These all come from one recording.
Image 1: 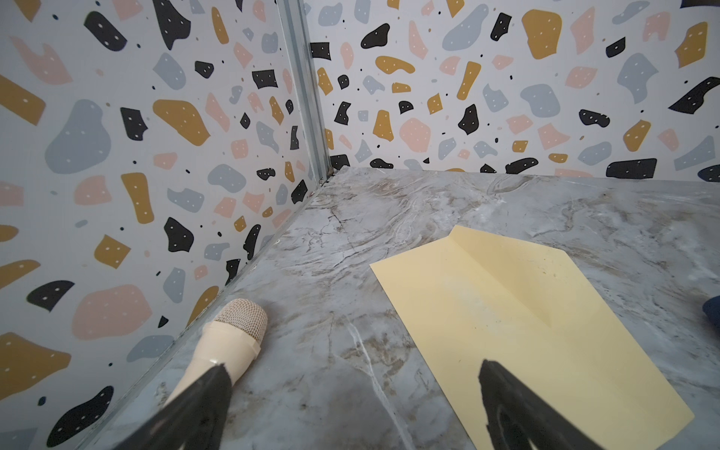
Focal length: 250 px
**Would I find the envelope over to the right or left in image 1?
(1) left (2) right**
2

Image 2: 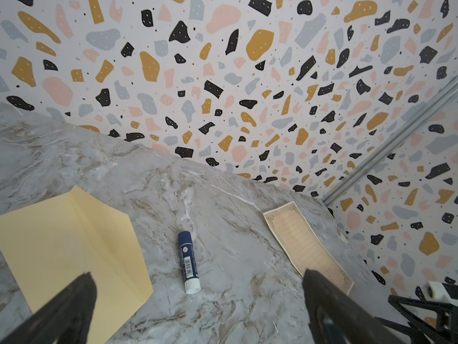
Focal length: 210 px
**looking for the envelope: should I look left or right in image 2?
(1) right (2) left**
2

